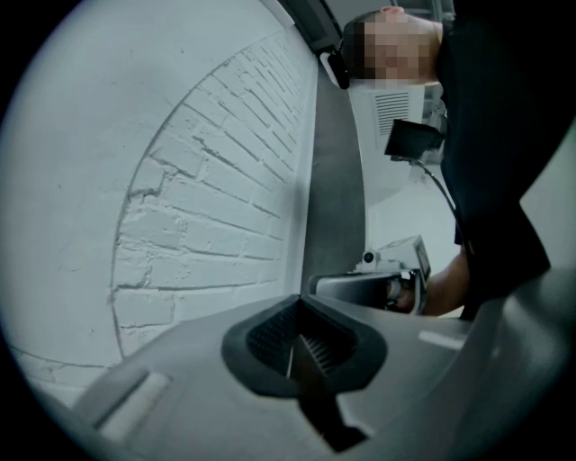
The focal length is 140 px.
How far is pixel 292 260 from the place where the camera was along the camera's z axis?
43.8cm

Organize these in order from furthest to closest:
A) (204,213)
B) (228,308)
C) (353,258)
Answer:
1. (353,258)
2. (228,308)
3. (204,213)

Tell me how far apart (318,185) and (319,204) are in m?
0.084

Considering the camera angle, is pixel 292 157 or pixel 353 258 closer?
pixel 353 258

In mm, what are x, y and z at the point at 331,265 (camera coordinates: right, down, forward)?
(129, 108, 409)

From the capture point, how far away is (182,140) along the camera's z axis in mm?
166

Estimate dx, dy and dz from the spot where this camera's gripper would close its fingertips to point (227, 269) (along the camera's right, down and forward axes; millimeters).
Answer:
(-135, 25, 143)

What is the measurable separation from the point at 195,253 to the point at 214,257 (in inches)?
1.49

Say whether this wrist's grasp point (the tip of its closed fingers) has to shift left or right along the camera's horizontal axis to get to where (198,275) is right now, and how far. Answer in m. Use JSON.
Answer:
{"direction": "left", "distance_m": 0.168}

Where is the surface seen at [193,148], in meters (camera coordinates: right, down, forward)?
(-0.170, -0.145, 0.185)

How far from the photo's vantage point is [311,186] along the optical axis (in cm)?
51.2

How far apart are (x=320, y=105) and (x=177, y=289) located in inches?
38.38

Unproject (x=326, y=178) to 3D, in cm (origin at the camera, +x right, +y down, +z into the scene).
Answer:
(13.4, -19.8, 48.5)

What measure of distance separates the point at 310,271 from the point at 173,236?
1.273 feet

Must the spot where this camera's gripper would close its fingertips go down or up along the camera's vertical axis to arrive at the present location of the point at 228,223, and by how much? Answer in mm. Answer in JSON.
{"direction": "up", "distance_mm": 68}

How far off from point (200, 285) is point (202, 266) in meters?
0.036

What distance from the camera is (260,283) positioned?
0.328 metres

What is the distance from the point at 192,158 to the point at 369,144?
7.039 ft

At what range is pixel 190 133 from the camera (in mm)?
175

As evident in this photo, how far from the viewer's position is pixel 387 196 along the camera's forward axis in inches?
102.48

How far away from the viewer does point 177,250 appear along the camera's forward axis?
0.577ft

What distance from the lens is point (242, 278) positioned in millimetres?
284

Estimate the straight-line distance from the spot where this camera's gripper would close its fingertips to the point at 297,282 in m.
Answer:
0.356

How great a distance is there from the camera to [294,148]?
468 mm

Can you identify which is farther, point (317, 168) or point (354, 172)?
point (317, 168)

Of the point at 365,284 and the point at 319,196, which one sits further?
the point at 319,196

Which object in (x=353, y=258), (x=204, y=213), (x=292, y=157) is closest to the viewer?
(x=204, y=213)
